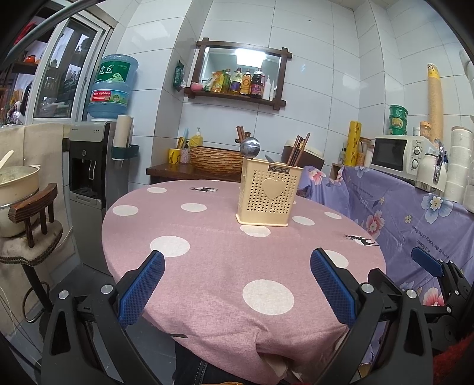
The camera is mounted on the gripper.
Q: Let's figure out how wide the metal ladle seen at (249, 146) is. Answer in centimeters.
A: 4.7 centimeters
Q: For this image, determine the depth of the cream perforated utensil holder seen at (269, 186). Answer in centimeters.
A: 41.4 centimeters
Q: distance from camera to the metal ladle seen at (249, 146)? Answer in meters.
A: 0.397 meters
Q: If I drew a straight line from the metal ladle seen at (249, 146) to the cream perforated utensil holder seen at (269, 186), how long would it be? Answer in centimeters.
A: 10.2 centimeters
